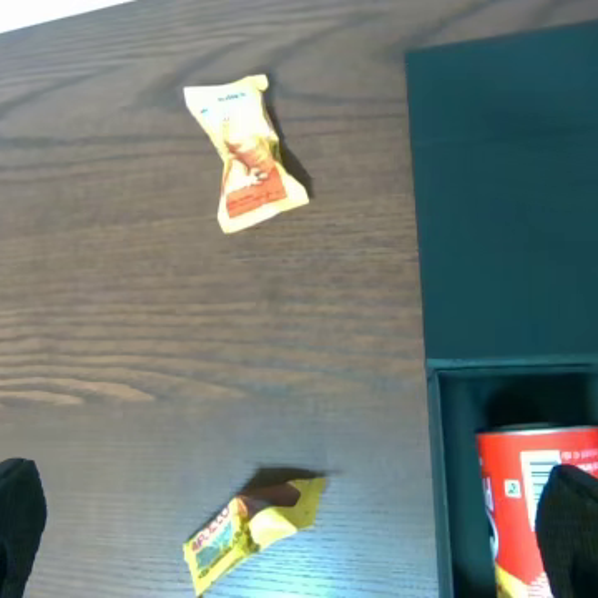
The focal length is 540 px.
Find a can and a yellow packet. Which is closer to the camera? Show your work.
Can: pixel (520, 450), depth: about 27.5 cm
Yellow packet: pixel (261, 191), depth: about 38.2 cm
Comparison: 27.5 < 38.2
Answer: can
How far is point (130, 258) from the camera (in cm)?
43.1
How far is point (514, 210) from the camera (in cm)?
33.2
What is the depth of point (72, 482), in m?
0.410
